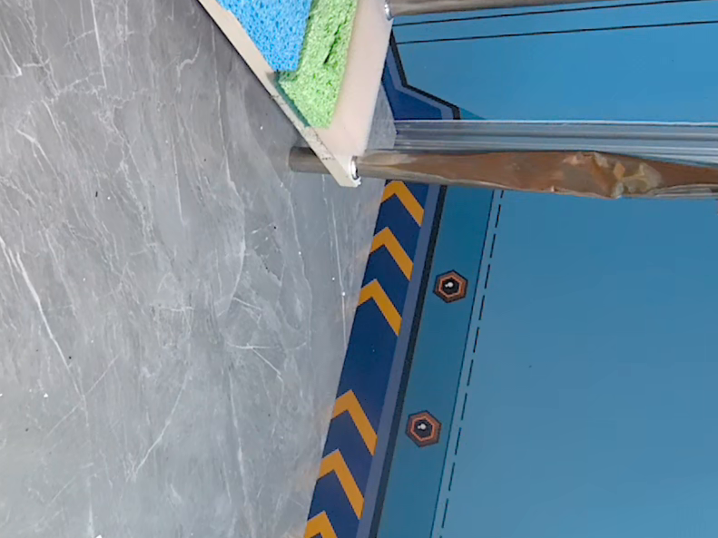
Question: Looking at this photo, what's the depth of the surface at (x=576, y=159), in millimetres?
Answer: The depth is 567 mm.

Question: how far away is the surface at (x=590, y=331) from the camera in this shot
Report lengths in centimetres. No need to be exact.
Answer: I'd say 93 cm.

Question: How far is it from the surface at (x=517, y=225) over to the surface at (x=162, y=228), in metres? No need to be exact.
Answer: approx 0.67 m

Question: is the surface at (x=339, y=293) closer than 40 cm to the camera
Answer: No.

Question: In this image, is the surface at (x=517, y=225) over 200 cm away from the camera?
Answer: No.

